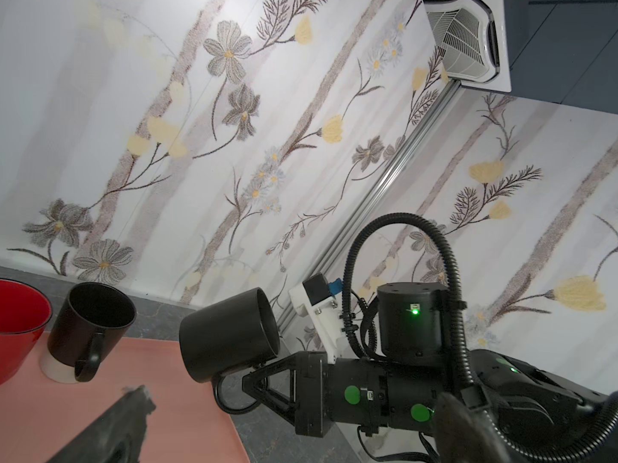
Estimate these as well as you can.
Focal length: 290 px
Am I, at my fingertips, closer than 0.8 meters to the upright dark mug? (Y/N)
Y.
